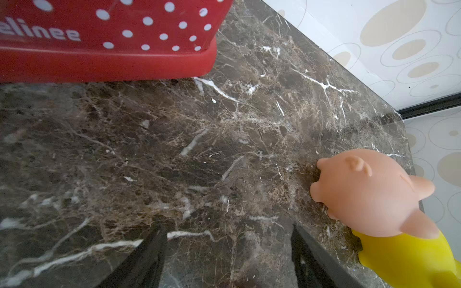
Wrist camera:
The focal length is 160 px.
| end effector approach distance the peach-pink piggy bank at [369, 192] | 8.6 centimetres |
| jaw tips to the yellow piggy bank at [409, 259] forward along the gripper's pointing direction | 7.0 centimetres |
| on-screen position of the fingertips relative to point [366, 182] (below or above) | below |
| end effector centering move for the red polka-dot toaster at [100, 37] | 8.3 centimetres left and 9.9 centimetres up |
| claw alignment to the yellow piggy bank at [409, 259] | 25.4 centimetres right and 14.9 centimetres down |
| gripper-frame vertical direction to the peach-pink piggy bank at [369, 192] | down |
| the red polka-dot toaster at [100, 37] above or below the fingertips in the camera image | above |
